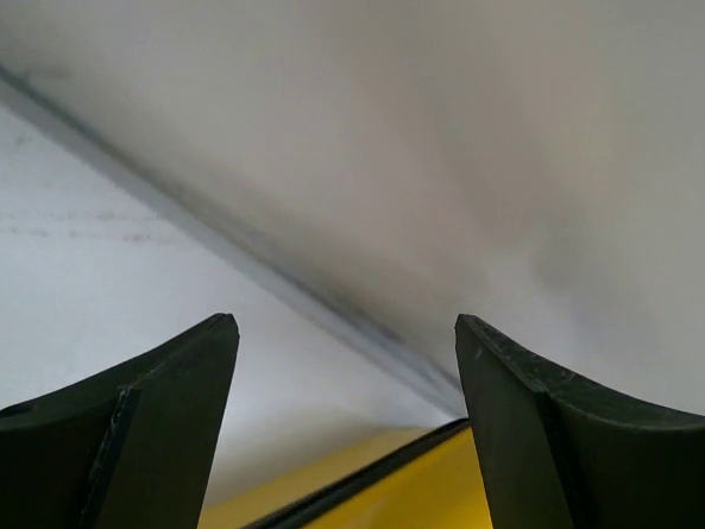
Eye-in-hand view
Would you say the spot at pixel <74, 244> sits under 20 inches away from the camera? Return a boolean. True
Would you say the spot at pixel <611, 321> sits under 10 inches away from the camera? Return a boolean. False
Would you say the spot at pixel <52, 106> sits under 30 inches away from the camera? Return a boolean. True
Would you say the spot at pixel <409, 87> sits under 5 inches away from the camera? Return a boolean. False
Would you say the spot at pixel <257, 20> sits under 25 inches away from the camera? Return a boolean. True
Would you say the spot at pixel <394, 317> sits under 10 inches away from the camera? Return a boolean. False
